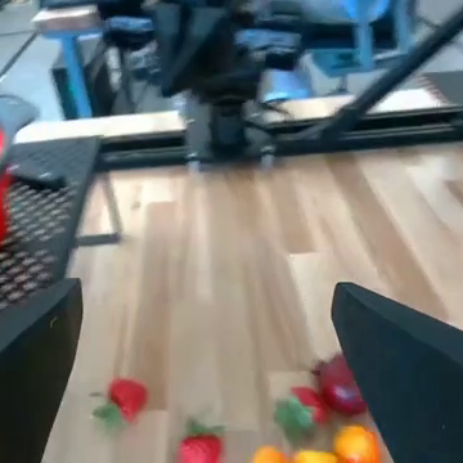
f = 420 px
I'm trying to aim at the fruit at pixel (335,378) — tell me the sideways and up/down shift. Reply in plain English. Roughly 117 mm to the right and 163 mm down.
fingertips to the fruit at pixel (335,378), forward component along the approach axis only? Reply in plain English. 173 mm along the approach axis.
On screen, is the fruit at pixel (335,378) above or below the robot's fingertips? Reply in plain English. In the picture, the fruit at pixel (335,378) is below the robot's fingertips.
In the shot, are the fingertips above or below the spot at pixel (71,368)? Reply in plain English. The fingertips appear above the spot at pixel (71,368) in the shot.
